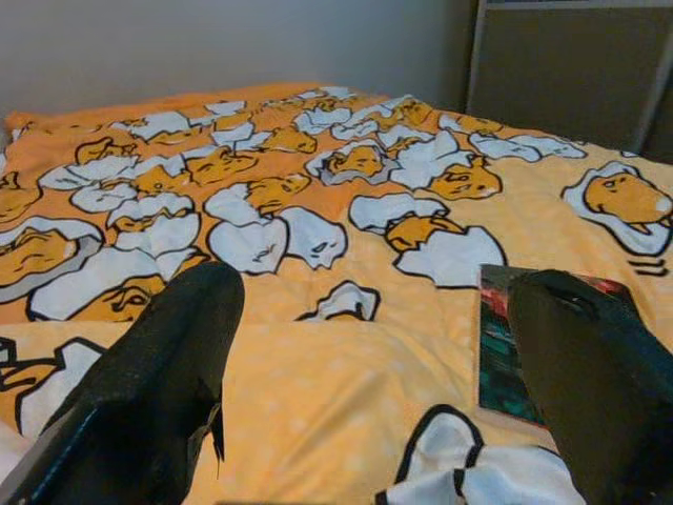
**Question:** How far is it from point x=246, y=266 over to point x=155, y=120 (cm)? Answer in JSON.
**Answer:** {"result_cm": 70.5}

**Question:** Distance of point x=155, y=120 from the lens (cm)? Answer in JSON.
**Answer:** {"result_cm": 101.4}

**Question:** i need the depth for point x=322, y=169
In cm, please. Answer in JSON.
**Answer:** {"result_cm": 72.7}

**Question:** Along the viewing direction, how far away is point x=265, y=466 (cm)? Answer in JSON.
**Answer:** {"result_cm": 25.8}

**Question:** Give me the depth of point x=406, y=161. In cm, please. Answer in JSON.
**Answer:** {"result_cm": 73.8}

